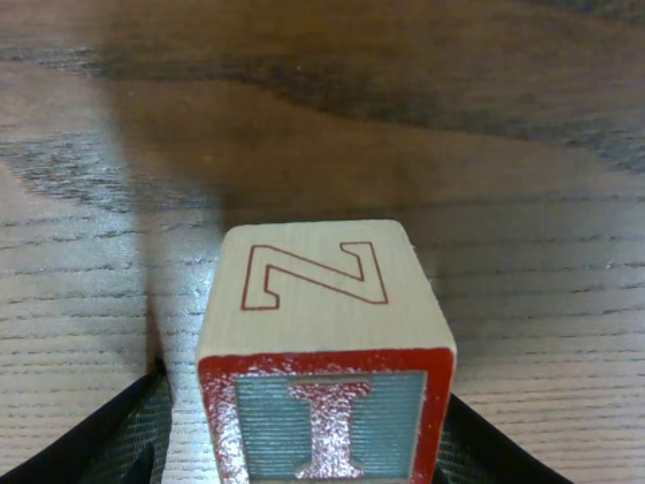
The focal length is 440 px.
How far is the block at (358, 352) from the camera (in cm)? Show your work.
Physical size: about 2.9 cm
Opposite edges: (198, 352), (454, 352)
Size in pixels = 454 - 198 = 256 px
Depth = focal length * physical size / size in pixels = 440 * 2.9 / 256 = 5.0 cm
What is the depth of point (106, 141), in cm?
6.7
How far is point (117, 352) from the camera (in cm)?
8.9
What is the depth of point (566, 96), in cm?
6.2
